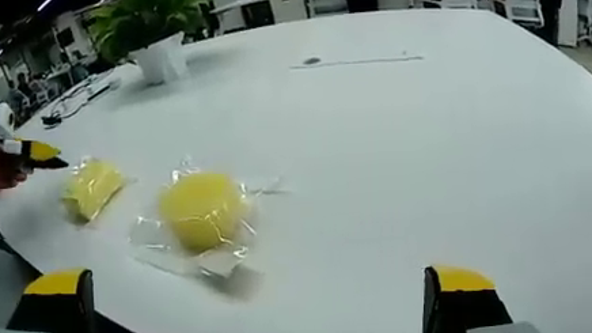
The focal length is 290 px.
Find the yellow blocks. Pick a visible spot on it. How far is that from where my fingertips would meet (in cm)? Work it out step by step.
Where the fingertips would meet: at (282, 263), depth: about 12.8 cm
Yellow blocks: at (202, 209), depth: about 25.2 cm
Ahead = object depth - fingertip depth = 25.2 - 12.8 = 12.4 cm
Right of the fingertips: about -6.2 cm
Down from the fingertips: about 0.2 cm
Straight-line distance = sqrt(ahead^2 + right^2 + down^2) = sqrt(12.4^2 + (-6.2)^2 + 0.2^2) = 13.9 cm
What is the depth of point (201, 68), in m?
0.839
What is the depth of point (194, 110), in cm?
56.5
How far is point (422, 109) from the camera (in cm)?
35.4
